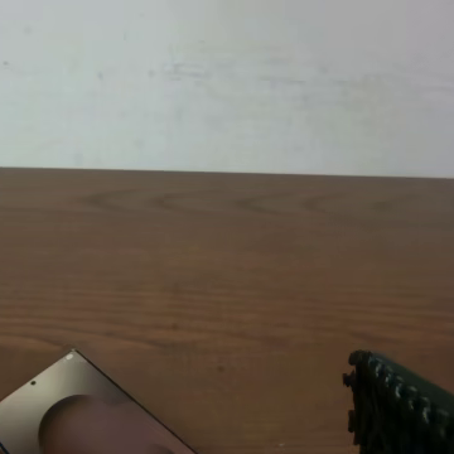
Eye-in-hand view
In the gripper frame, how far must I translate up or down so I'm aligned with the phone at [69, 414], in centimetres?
14.4 centimetres down.

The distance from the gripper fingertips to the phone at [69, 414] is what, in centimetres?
18.8 centimetres.

